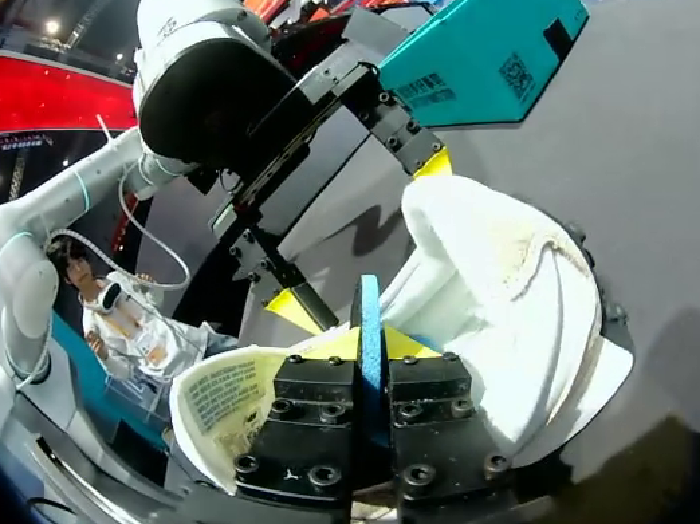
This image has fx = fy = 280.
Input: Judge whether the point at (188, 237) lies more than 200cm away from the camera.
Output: Yes
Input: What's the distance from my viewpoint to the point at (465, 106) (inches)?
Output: 11.8in
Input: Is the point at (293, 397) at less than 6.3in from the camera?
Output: Yes
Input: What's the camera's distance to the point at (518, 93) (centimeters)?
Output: 22.4cm
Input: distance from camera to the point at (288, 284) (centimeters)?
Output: 15.6cm
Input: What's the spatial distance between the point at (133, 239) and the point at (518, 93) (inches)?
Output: 130.2in
